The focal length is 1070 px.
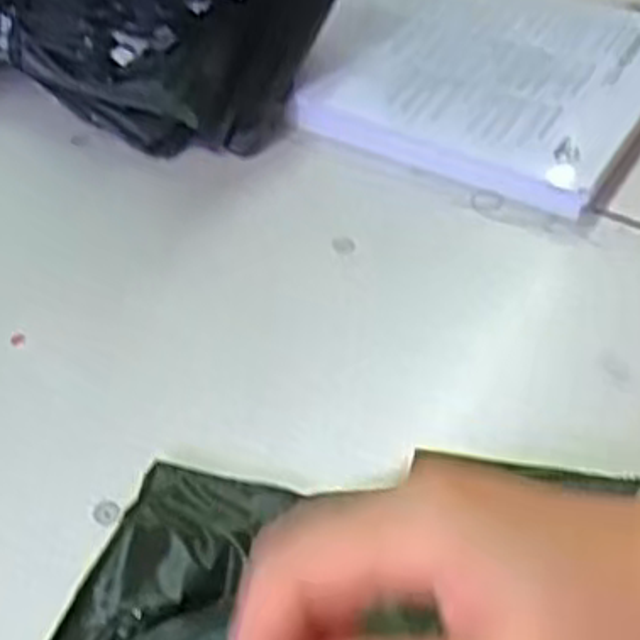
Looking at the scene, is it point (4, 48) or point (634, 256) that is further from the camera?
point (4, 48)

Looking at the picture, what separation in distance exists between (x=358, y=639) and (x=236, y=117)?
0.53 m

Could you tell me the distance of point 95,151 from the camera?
75.2 cm

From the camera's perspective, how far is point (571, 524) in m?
0.28

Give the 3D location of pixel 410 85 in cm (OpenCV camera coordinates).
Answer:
(6.1, -16.1, 75.8)

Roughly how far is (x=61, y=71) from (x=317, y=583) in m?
0.56

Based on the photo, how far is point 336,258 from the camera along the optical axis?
676 mm

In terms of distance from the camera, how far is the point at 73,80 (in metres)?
0.74

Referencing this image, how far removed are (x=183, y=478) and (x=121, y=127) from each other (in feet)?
0.98

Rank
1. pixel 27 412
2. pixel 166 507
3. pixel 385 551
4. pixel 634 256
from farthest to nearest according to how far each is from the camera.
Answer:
pixel 634 256 → pixel 27 412 → pixel 166 507 → pixel 385 551

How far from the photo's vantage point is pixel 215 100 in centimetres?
72.9

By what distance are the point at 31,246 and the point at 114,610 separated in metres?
0.29

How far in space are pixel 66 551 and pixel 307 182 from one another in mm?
309

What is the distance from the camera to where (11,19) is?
75.2 centimetres

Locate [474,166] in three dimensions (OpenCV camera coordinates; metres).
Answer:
(0.099, -0.099, 0.715)

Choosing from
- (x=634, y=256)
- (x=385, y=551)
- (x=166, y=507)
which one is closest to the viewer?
(x=385, y=551)

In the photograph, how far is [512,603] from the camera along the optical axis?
261 mm

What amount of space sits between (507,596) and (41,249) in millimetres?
495

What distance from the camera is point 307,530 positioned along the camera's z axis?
0.27m

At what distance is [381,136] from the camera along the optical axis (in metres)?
0.74

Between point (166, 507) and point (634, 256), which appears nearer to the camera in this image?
point (166, 507)

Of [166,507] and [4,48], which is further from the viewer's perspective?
[4,48]

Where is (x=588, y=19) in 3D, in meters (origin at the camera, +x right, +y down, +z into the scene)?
(0.190, -0.214, 0.800)
